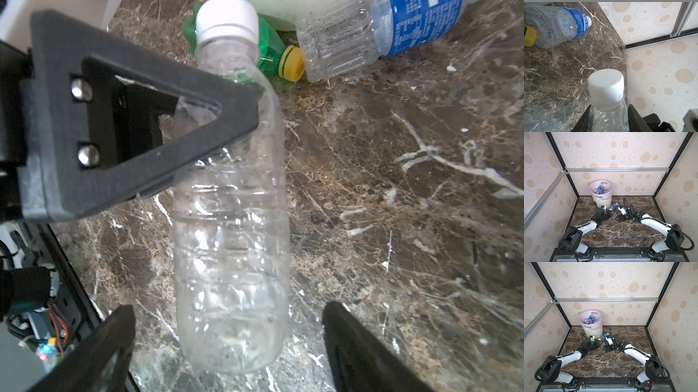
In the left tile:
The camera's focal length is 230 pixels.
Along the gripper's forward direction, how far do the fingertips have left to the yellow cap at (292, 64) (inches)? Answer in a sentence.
Counting only the direction the gripper points, the yellow cap at (292, 64) is ahead of the jaw tips by 8.0 in.
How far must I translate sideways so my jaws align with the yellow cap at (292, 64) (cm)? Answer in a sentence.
Laterally, the yellow cap at (292, 64) lies away from the gripper tips by 6.8 cm right.
